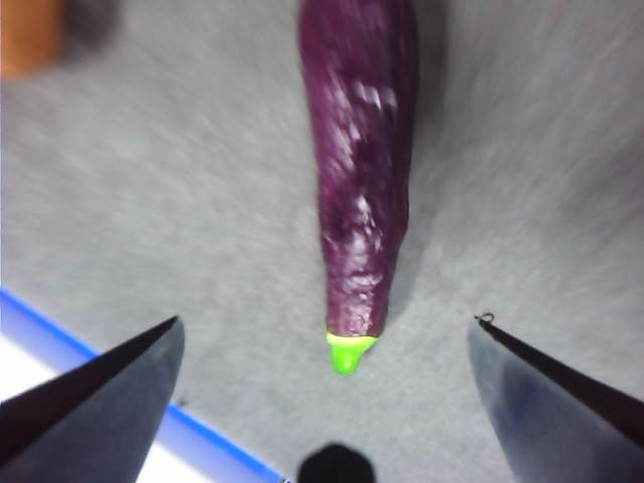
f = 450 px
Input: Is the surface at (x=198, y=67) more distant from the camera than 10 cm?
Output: Yes.
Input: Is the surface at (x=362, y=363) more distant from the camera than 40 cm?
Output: No.
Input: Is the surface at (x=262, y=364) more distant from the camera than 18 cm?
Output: Yes.
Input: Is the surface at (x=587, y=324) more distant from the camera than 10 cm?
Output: Yes.
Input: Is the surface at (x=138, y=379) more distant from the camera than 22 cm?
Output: No.
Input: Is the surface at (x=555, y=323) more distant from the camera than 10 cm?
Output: Yes.
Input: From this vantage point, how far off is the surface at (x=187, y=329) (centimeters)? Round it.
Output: 24
